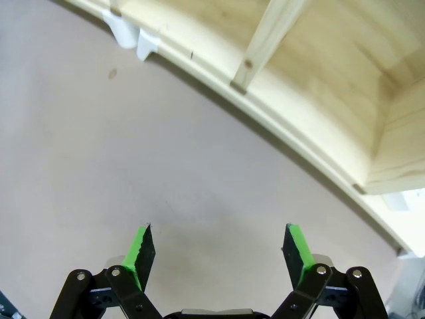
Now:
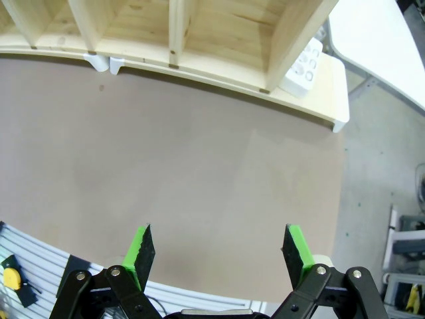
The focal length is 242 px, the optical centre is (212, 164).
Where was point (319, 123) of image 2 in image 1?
[387, 242]
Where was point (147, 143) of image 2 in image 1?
[146, 198]
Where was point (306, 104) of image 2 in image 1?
[395, 224]
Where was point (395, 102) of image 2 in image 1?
out of view
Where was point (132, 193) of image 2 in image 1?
[97, 262]
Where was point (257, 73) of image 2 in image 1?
[360, 154]
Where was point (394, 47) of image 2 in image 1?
out of view
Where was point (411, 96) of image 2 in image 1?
out of view
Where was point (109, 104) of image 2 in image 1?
[113, 105]
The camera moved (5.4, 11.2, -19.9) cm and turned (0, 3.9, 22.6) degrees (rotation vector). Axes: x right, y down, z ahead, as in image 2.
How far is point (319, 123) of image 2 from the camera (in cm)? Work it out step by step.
Match in image 1: (387, 242)
Lens distortion: too large to triangulate
Depth by eye ≈ 54.6 cm
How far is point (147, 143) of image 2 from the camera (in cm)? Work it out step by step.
Match in image 1: (146, 198)
Lens distortion: small
With the camera's turn undone = (146, 198) rotated by (0, -3.9, -22.6) degrees = (147, 225)
Disparity in y = 225 - 143 = 82 px
Pixels from centre = 225 - 164 = 61 px
Depth = (focal length × move down - pixels from centre × move ahead) / disparity = (242 × 11.2 - 61 × (-19.9)) / 82 = (2710.4 - (-1213.9)) / 82 = 3924.3 / 82 = 47.9 cm
